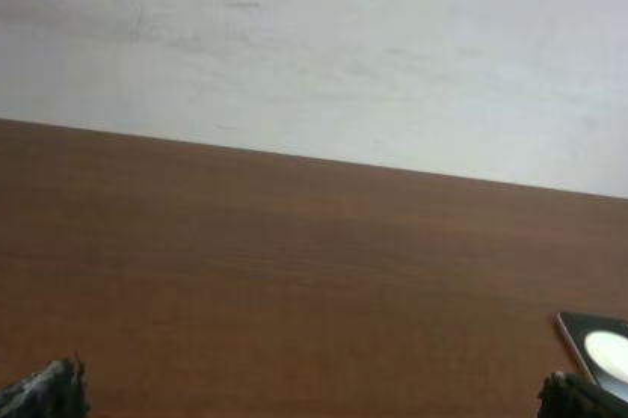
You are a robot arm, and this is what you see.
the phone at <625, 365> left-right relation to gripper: Right.
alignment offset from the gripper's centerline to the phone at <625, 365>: Right: 23.0 centimetres and down: 18.8 centimetres.
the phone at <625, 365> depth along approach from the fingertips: 21.3 centimetres.
